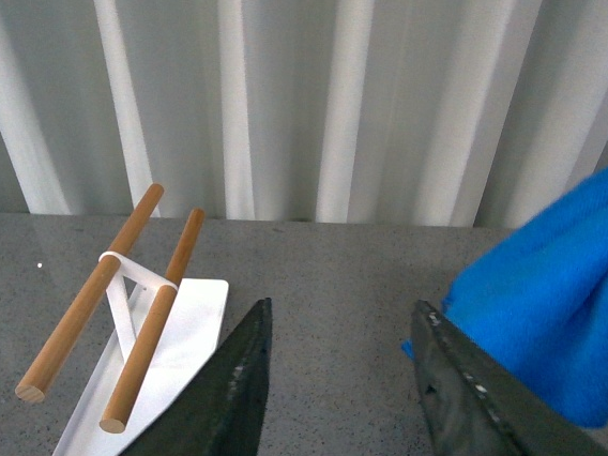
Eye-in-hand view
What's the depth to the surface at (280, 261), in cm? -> I'd estimate 57.5cm.
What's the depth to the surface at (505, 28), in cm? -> I'd estimate 50.6cm.
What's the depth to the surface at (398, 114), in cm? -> I'd estimate 60.2cm.
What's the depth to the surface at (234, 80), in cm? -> I'd estimate 54.4cm.
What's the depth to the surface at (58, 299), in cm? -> I'd estimate 49.0cm.
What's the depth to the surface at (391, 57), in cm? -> I'd estimate 55.0cm.
